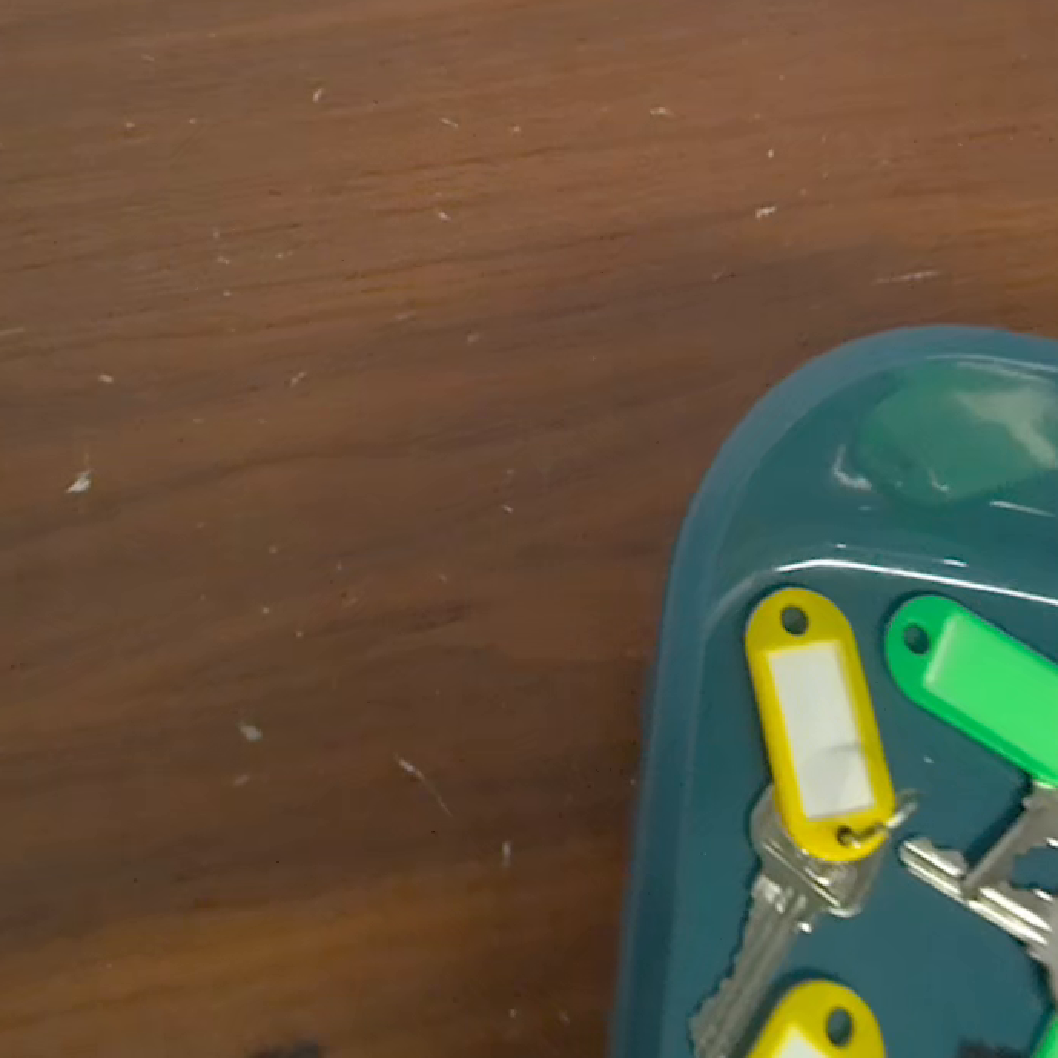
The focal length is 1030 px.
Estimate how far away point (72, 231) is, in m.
0.20
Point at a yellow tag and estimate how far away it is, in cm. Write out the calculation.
Pixel: (802, 647)
Edge pixels: (764, 736), (872, 711)
Apparent size = sqrt((872 - 764)^2 + (736 - 711)^2) = 111 px
Actual size: about 2.2 cm
Depth = focal length * actual size / apparent size = 1030 * 2.2 / 111 = 20.4 cm
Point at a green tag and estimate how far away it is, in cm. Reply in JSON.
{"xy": [966, 665], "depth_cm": 20.6}
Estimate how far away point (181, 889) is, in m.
0.17
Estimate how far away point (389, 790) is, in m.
0.18
